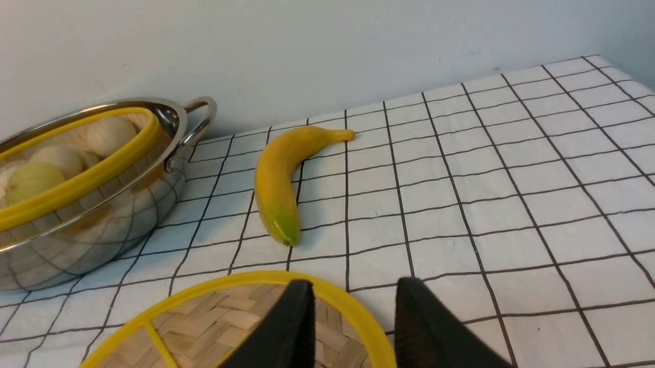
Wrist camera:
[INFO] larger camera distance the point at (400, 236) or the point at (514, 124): The point at (514, 124).
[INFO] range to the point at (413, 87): 21.5 inches.
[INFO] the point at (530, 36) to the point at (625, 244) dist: 11.8 inches.
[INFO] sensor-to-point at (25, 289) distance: 15.0 inches.
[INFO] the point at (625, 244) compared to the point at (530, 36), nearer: The point at (625, 244).
